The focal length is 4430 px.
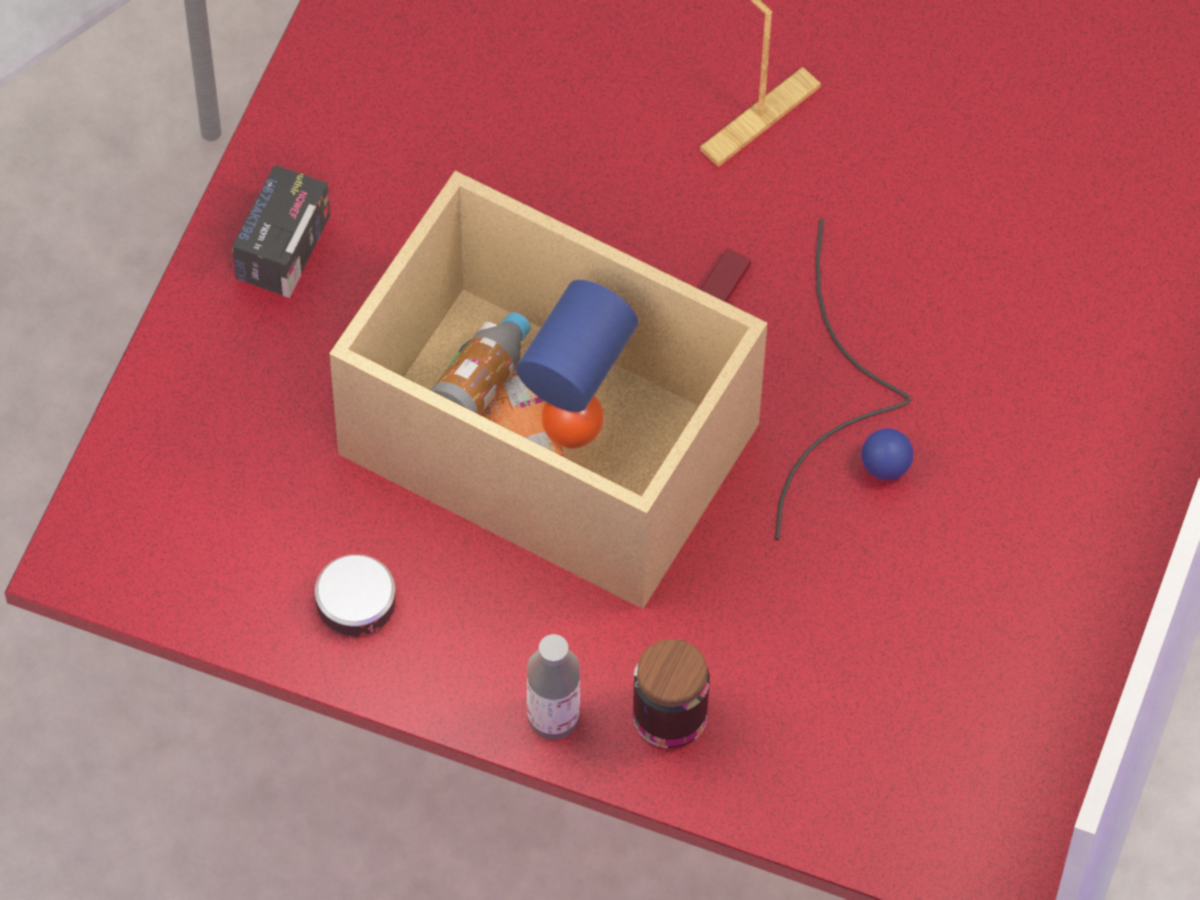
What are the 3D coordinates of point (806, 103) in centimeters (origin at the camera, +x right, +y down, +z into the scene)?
(23.6, -39.5, 504.7)

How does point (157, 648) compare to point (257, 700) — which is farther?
point (257, 700)

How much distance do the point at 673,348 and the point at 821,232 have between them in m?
0.283

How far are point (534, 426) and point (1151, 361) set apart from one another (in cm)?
69.8

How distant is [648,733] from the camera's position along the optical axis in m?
4.638

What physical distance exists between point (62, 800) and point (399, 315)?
1.059 metres

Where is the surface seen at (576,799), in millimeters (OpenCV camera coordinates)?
(-25, 367, 4646)

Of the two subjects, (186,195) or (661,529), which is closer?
(661,529)

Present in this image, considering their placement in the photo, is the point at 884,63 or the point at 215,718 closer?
the point at 884,63

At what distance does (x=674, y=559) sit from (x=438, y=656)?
0.912 feet

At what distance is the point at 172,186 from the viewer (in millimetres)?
5938

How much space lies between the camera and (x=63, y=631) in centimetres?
561.8

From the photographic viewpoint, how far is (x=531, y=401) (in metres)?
4.763

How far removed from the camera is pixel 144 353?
16.014 feet

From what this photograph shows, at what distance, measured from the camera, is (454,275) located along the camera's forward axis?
486.5 cm

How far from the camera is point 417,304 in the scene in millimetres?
4788

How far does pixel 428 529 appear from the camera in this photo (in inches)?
188.18
